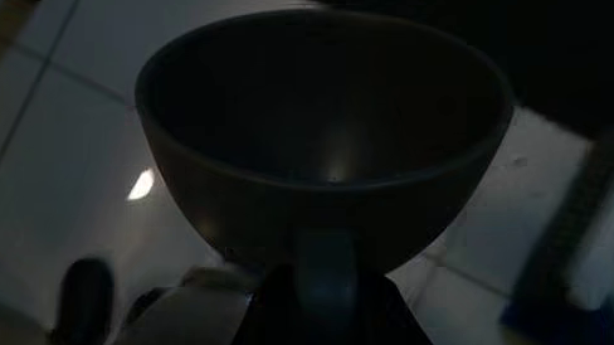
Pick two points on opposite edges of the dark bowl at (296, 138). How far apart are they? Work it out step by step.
Physical span ≈ 7.7 cm
Edges: (146, 134), (497, 145)
Span in pixels = √((497 − 146)² + (145 − 134)²) = 351 px
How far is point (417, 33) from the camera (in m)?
0.16
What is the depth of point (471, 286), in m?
0.62
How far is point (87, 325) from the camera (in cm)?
61.1
